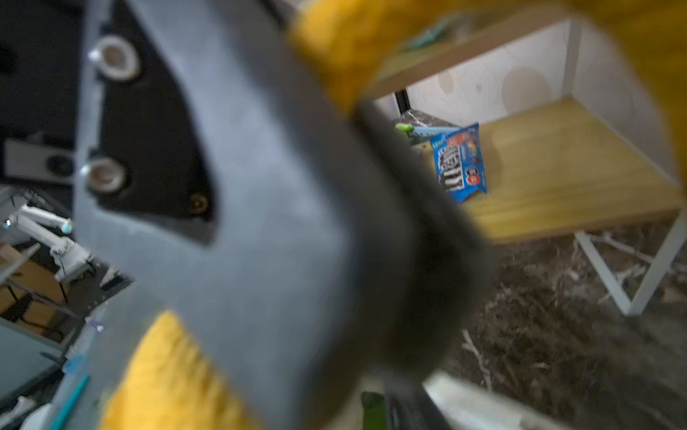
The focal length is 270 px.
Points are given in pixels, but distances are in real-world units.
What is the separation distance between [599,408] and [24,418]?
118.4 centimetres

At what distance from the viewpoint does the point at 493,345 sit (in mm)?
347

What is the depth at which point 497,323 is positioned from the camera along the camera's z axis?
363 millimetres

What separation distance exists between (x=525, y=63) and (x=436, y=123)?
293mm

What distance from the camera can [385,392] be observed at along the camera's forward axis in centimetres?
7.5

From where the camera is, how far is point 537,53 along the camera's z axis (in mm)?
452

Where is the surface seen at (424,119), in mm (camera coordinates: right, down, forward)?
(240, -268, 813)

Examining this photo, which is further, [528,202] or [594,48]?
[594,48]

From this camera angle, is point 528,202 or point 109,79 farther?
point 528,202

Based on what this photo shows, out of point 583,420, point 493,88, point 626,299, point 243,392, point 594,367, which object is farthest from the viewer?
point 493,88

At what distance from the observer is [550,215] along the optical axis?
0.842 ft

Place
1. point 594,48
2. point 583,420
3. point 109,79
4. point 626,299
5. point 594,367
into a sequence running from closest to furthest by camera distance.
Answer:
point 109,79 < point 583,420 < point 594,367 < point 626,299 < point 594,48

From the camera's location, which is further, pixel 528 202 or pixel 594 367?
pixel 594 367

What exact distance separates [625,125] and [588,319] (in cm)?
26.2

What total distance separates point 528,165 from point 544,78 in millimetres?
258

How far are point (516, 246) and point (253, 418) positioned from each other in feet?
1.579

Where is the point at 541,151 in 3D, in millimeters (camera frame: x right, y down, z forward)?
(224, -67, 313)

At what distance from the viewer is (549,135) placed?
1.070ft

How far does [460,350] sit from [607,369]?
142 millimetres

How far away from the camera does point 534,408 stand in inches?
11.57

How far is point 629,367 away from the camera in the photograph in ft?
0.947

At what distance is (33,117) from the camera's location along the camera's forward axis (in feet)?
0.189

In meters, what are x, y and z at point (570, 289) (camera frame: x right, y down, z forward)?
(0.294, 0.091, 0.358)
